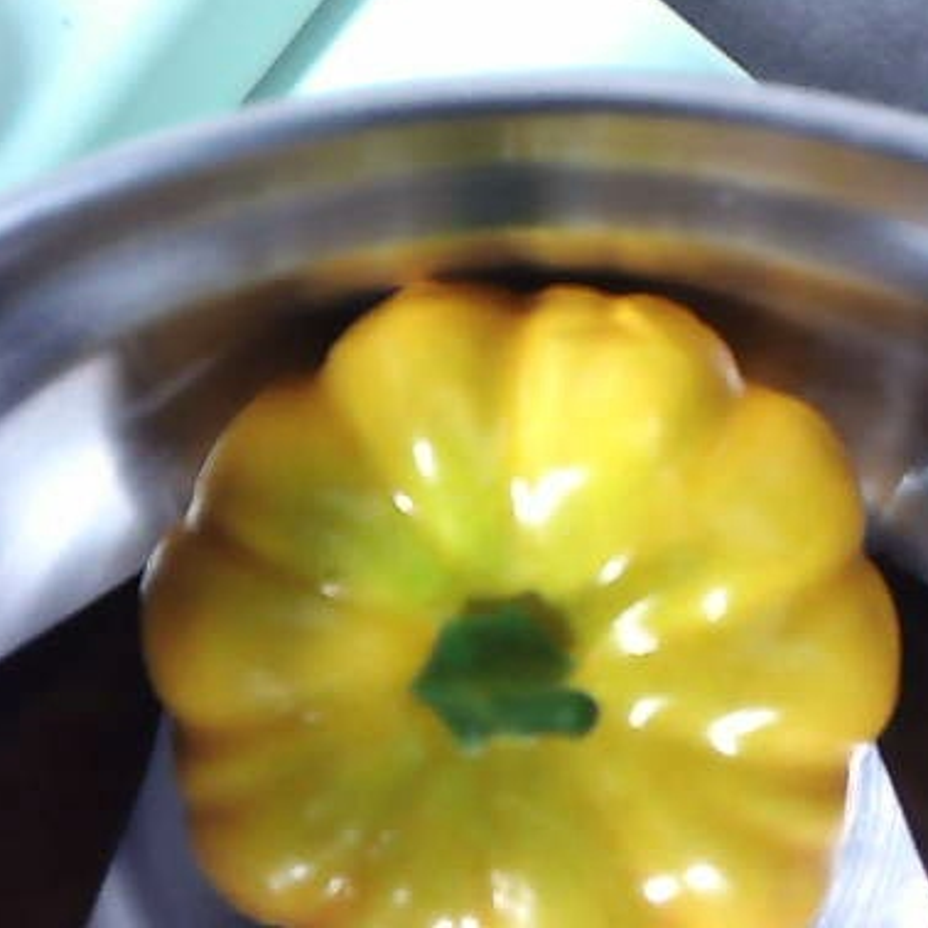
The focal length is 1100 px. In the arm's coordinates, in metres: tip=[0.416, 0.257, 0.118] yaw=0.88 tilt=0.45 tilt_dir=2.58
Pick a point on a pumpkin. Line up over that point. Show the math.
Pumpkin: pixel (521, 610)
Where the gripper would land: (519, 601)
Offset right in the image: about 0.000 m
Offset up in the image: about 0.001 m
Image right, in the arm's axes = (cos(yaw), sin(yaw)) = (cos(0.88), sin(0.88)) = (0.637, 0.771)
Image up, in the arm's axes = (-sin(yaw), cos(yaw)) = (-0.771, 0.637)
Move = offset right * image right + offset up * image up = 0.000 * (0.637, 0.771) + 0.001 * (-0.771, 0.637) = (-0.001, 0.001) m
Goal = tip + move = (0.416, 0.257) + (-0.001, 0.001) = (0.415, 0.258) m
Distance to move = sqrt((-0.001)^2 + 0.001^2) = 0.001 m
Already lined up (within 0.02 m)? 0.001 < 0.02, so yes
